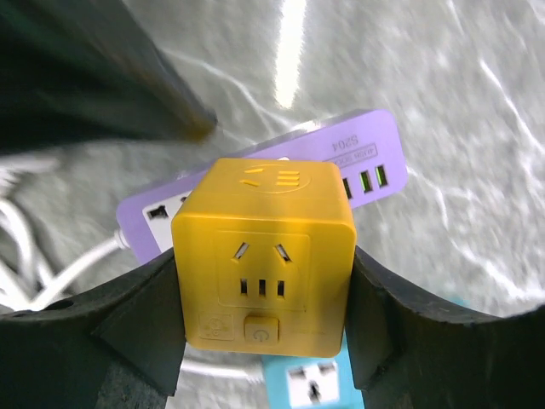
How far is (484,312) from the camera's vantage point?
0.26 meters

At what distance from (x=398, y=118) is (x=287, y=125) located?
0.234ft

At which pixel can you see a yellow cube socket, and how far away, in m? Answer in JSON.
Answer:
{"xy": [265, 256], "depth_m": 0.107}

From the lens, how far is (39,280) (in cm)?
20.3

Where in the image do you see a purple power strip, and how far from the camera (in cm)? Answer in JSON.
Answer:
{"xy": [366, 157], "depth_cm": 18.0}

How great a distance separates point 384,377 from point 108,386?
0.06 metres

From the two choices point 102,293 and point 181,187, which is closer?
point 102,293

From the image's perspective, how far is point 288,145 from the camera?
17.6cm

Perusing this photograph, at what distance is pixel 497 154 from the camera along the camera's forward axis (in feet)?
0.74

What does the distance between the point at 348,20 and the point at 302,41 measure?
2.9cm

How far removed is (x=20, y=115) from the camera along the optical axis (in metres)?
0.07

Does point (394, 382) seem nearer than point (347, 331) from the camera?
Yes

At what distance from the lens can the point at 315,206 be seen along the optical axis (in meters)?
0.11

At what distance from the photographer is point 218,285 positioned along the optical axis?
0.370 ft

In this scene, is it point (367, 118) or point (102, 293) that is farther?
point (367, 118)

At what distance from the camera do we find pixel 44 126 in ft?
0.24

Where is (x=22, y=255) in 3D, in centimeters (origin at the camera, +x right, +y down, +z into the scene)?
(-15.1, 3.1, 19.5)

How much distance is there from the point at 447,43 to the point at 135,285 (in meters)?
0.22

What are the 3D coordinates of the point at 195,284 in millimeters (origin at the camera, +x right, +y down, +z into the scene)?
(-28, 28, 113)
